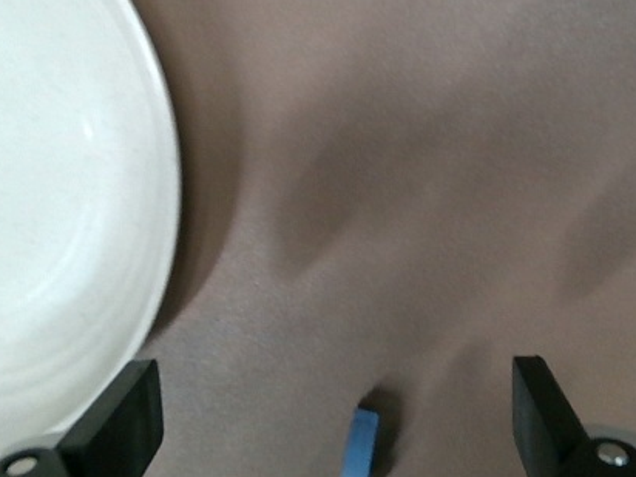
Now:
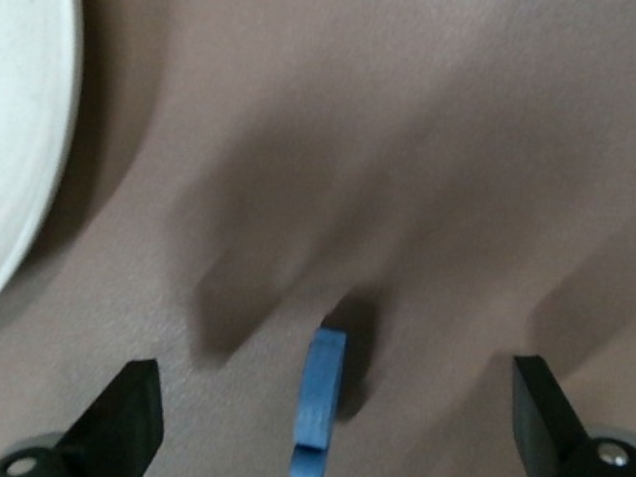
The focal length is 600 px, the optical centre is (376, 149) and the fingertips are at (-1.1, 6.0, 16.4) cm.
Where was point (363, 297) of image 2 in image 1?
[392, 384]
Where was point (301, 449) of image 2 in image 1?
out of view
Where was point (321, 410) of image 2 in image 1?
out of view
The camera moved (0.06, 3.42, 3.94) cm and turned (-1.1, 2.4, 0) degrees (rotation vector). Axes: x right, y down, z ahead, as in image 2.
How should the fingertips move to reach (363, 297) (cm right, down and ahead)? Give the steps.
Same point in image 1: (392, 384)
Lens distortion: small
With the camera's turn undone = (392, 384) rotated by (1.1, -2.4, 0) degrees = (367, 371)
Disparity in y = 371 − 297 = 74 px
Pixels from centre = 371 − 149 = 222 px
Depth = (focal length × move down − pixels from centre × move ahead) / disparity = (600 × 3.42 − 222 × 3.94) / 74 = (2052 − 874.68) / 74 = 1177.32 / 74 = 15.9 cm
Right of the camera = (x − centre x) × depth / focal length = (363 − 376) × 15.9 / 600 = -0.3 cm
Down from the camera = (y − centre y) × depth / focal length = (297 − 149) × 15.9 / 600 = 3.9 cm
From the fingertips = (right, down, depth) − fingertips = (-0.3, 3.9, 15.9) − (-1.1, 6.0, 16.4) = (0.8, -2.1, -0.5) cm
Between the fingers? no
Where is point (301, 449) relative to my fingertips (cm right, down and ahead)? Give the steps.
Same point in image 1: out of view, so can't triangulate
Estimated depth ≈ 14.6 cm
Right of the camera = (x − centre x) × depth / focal length = (301 − 376) × 14.6 / 600 = -1.8 cm
Down from the camera = (y − centre y) × depth / focal length = (449 − 149) × 14.6 / 600 = 7.3 cm
From the fingertips = (right, down, depth) − fingertips = (-1.8, 7.3, 14.6) − (-1.1, 6.0, 16.4) = (-0.7, 1.3, -1.8) cm
Between the fingers? maybe
